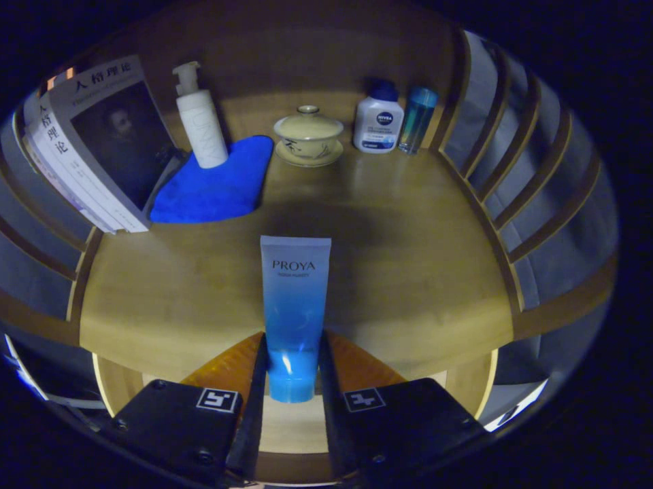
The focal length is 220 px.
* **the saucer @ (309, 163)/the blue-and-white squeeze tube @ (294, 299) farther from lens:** The saucer.
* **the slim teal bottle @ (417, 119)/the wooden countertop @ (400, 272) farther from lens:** The slim teal bottle.
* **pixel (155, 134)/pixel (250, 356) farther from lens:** Pixel (155, 134).
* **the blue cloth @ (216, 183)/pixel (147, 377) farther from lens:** The blue cloth @ (216, 183).
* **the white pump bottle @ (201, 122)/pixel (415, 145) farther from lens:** Pixel (415, 145).
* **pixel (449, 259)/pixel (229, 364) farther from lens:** Pixel (449, 259).
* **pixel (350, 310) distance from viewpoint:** 174 millimeters.
